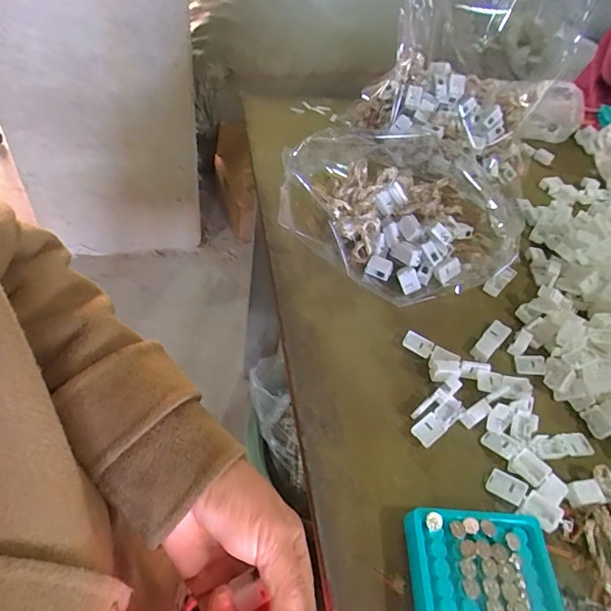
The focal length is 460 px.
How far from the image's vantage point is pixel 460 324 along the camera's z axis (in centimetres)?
46.6

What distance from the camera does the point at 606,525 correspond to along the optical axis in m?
0.343

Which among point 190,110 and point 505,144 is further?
point 190,110

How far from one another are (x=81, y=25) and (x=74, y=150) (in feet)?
0.961

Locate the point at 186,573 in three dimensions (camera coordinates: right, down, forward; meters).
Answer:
(-0.072, 0.161, 0.275)

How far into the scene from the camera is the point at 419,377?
42.3 centimetres

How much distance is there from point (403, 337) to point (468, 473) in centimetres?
13.2

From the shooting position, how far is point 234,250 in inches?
56.85

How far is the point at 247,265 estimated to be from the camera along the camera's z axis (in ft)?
4.599

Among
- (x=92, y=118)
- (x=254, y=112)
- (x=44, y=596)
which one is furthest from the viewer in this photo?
(x=92, y=118)

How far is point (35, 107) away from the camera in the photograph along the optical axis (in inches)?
40.27

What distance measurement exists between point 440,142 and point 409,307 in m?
0.237

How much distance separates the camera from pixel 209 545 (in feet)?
0.911

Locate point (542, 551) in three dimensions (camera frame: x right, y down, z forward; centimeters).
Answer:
(16.9, 17.5, 32.5)

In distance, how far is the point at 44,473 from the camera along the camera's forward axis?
196 mm

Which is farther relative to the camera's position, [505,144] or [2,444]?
[505,144]

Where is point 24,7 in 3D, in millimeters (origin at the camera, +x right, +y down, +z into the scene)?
(-519, -549, 842)

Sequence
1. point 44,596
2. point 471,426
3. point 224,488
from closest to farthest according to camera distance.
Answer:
point 44,596 → point 224,488 → point 471,426

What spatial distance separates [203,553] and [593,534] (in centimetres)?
28.8

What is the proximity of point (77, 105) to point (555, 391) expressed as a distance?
1085 millimetres

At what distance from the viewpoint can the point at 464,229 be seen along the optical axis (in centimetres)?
53.3

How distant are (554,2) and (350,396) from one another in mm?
520

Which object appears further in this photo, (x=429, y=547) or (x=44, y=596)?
(x=429, y=547)
